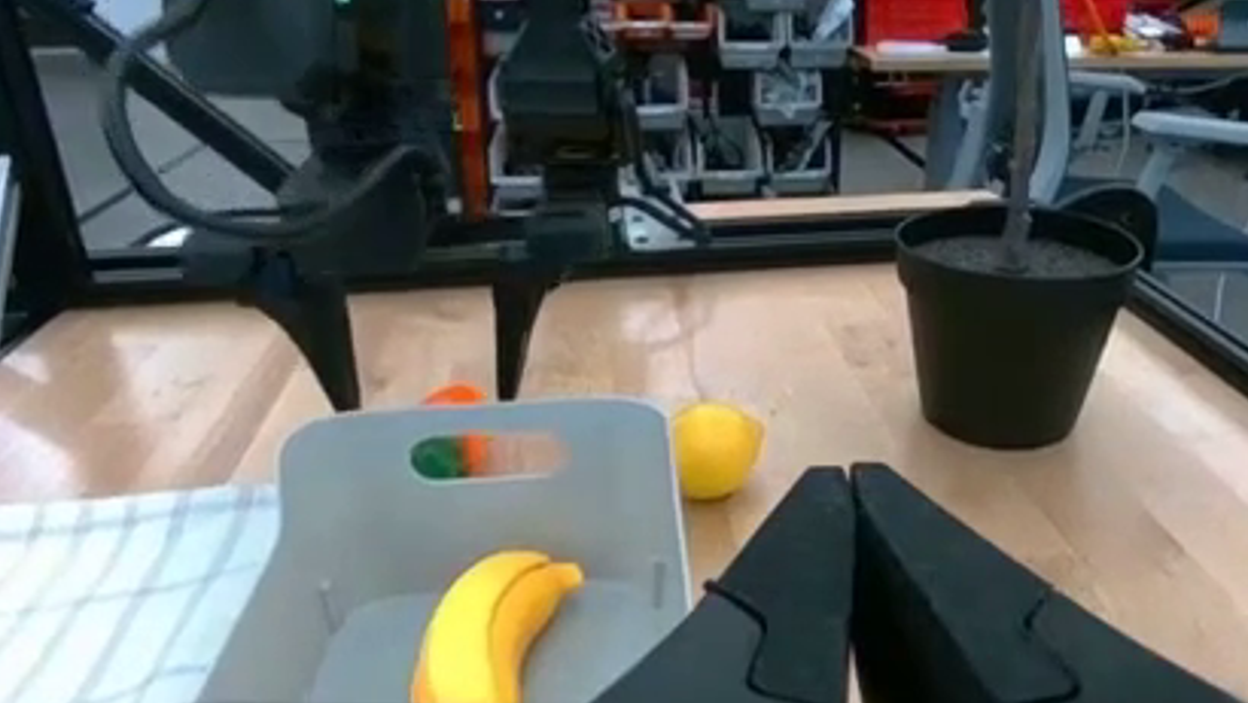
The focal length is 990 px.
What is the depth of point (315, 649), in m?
0.342
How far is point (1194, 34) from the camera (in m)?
2.533
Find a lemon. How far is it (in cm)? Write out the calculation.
Position in the image: (719, 433)
Opposite edges: (718, 406), (718, 497)
Size in pixels = 497 - 406 = 91 px
Physical size ~ 4.1 cm
Distance = focal length * physical size / size in pixels = 990 * 4.1 / 91 = 44.6 cm
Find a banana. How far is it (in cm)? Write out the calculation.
Position in the image: (503, 601)
Opposite edges: (439, 607), (524, 650)
Size in pixels = sqrt((524 - 439)**2 + (650 - 607)**2) = 95 px
Physical size ~ 3.1 cm
Distance = focal length * physical size / size in pixels = 990 * 3.1 / 95 = 32.3 cm
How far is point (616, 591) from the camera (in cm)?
37.9
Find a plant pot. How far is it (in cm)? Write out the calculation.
Position in the image: (1009, 330)
Opposite edges: (911, 327), (1109, 327)
Size in pixels = 1109 - 911 = 198 px
Physical size ~ 9.3 cm
Distance = focal length * physical size / size in pixels = 990 * 9.3 / 198 = 46.5 cm
